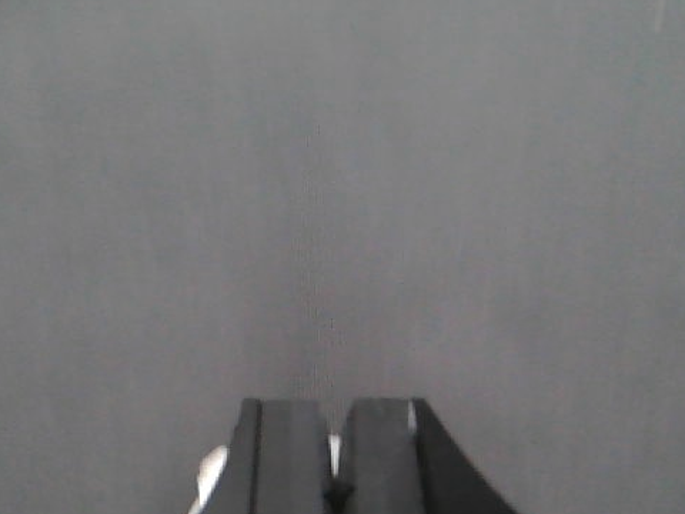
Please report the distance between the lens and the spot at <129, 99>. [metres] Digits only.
0.615

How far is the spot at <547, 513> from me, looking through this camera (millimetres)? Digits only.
343

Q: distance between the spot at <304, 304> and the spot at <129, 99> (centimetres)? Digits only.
28.7

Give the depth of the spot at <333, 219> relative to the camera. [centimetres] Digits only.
50.3

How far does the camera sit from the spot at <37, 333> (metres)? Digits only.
0.423

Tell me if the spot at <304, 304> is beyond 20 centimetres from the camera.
Yep.

